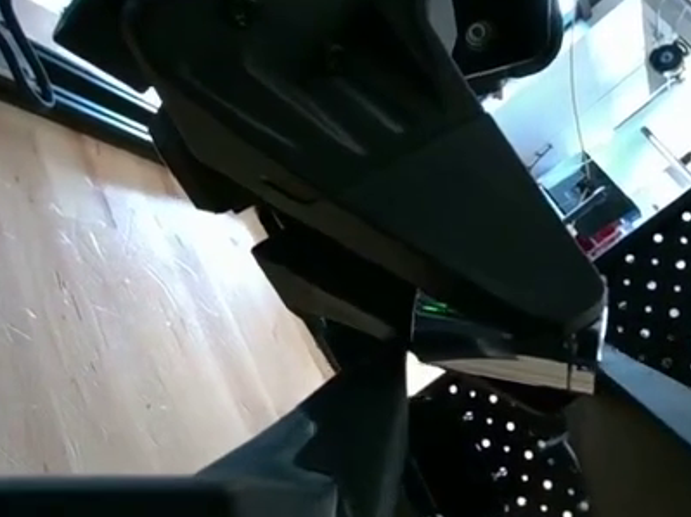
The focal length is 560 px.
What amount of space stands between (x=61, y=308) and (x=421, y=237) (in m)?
0.347

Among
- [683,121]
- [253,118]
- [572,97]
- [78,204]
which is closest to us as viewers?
[253,118]

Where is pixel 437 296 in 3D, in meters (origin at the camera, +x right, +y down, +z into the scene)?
(0.014, 0.006, 0.082)

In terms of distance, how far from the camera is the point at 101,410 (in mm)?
342

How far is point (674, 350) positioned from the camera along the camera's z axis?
1.217ft

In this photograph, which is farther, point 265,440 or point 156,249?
point 156,249

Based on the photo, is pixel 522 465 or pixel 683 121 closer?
pixel 522 465

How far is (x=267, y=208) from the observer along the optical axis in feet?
0.463

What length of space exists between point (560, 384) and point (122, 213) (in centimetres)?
45.9

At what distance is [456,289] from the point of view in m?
0.077

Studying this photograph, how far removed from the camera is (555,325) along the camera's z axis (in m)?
0.071

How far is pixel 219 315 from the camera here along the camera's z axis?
49.2 cm

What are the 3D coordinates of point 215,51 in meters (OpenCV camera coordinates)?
(-0.020, -0.033, 0.093)

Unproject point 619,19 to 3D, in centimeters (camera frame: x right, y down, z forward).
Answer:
(204.9, -180.1, 393.3)

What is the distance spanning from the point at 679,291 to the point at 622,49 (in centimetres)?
425.2

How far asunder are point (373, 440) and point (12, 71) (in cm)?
46.4

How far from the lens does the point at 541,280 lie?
72mm

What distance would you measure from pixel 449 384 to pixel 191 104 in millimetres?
401

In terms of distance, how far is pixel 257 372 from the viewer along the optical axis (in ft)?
1.564

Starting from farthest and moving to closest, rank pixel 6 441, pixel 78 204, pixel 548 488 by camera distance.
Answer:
pixel 78 204 → pixel 548 488 → pixel 6 441

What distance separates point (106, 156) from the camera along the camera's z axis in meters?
0.522

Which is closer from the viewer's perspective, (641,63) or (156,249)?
(156,249)

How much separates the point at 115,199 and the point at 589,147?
4.004 metres
